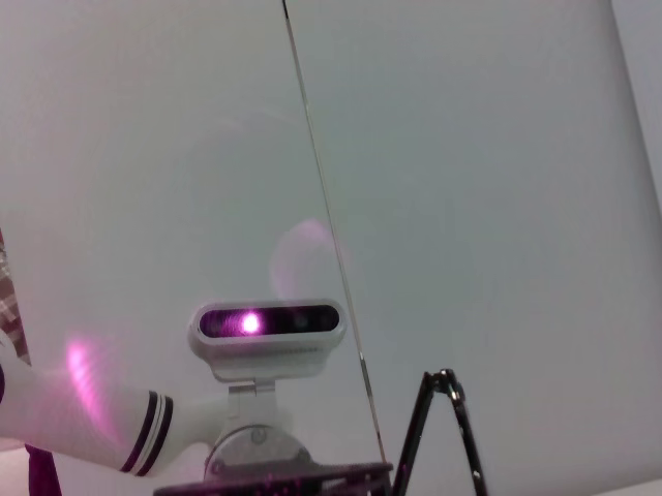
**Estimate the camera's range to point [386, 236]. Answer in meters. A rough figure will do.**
0.78

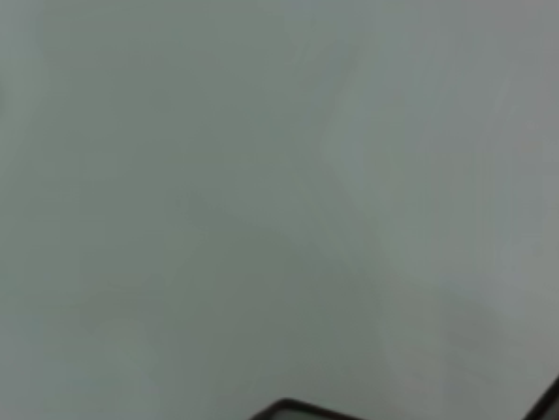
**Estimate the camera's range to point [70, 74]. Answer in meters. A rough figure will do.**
0.28

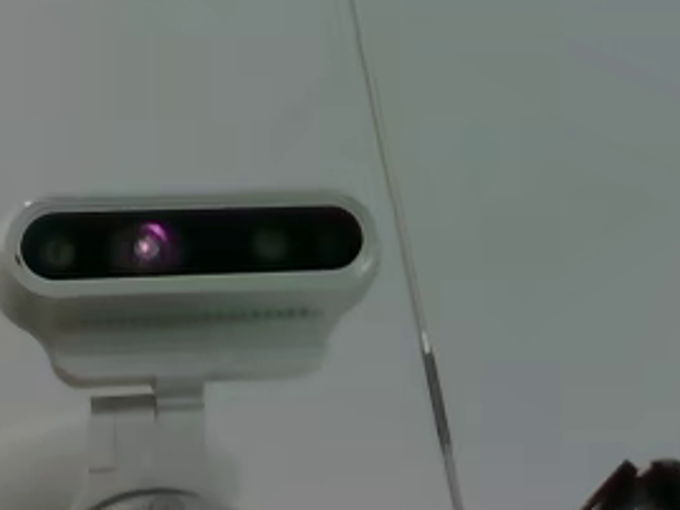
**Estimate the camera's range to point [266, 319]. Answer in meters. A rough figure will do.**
0.30

